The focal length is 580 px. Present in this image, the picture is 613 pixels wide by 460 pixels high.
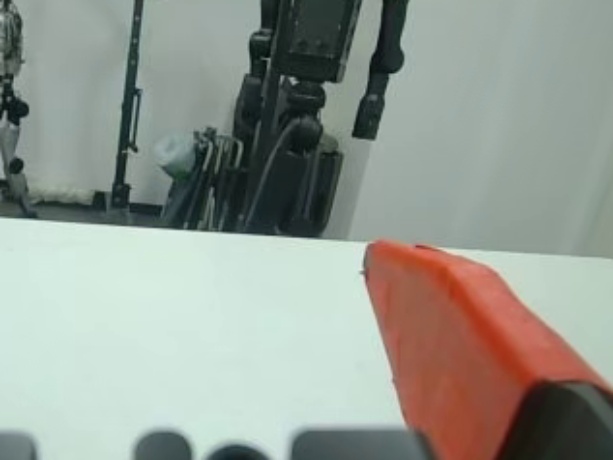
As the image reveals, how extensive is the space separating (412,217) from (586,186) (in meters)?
0.879

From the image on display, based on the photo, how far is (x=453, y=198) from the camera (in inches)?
125.11

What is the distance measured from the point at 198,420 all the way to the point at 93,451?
0.206 ft

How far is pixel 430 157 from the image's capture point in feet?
10.125

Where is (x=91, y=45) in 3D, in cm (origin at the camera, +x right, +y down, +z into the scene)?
(-101.7, -89.5, 276.8)

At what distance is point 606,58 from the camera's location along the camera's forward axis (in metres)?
3.215

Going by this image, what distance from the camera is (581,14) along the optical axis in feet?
10.233

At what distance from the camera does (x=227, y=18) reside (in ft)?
9.852

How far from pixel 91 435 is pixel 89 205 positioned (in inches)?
113.13

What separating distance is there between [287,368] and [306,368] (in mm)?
15

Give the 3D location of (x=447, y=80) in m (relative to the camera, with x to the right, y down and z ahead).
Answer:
(0.616, -0.671, 3.008)

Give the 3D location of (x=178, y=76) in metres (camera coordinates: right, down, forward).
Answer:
(-0.640, -0.779, 2.995)

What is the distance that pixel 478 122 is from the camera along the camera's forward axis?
3.109 meters

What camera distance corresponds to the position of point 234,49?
3.052 meters

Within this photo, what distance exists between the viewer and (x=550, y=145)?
3241 millimetres

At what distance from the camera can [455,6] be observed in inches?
115.47

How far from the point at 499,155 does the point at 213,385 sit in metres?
3.043
